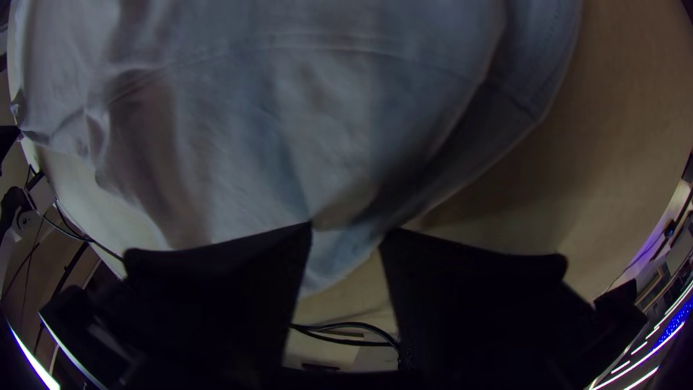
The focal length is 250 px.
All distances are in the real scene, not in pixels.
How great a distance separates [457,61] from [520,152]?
49 millimetres

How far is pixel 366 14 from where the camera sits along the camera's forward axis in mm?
61

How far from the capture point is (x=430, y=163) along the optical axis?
8.4 centimetres

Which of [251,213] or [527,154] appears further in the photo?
[251,213]

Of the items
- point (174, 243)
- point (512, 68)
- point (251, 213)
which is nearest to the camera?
point (512, 68)

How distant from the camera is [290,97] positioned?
0.078 metres

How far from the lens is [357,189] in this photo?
9.3 cm

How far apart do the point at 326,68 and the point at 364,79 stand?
0.040 feet

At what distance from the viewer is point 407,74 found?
0.069 metres

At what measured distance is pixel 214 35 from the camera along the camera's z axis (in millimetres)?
67

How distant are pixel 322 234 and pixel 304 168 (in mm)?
35

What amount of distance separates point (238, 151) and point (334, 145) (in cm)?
3.9

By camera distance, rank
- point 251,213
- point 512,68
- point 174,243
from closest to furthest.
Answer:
point 512,68 < point 251,213 < point 174,243

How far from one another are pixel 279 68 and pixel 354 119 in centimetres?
2.9

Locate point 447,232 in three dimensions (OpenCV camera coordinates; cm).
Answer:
(5.0, 3.3, 11.1)

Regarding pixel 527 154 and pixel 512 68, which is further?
pixel 527 154

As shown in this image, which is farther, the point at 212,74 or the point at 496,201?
the point at 496,201

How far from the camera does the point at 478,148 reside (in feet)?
0.257

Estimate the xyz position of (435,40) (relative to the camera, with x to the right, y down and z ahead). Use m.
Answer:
(0.026, -0.036, 0.062)

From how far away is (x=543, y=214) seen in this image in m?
0.100

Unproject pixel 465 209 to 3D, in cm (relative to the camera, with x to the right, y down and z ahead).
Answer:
(5.5, 2.0, 10.2)

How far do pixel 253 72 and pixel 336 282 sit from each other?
0.119m

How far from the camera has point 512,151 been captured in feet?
0.265
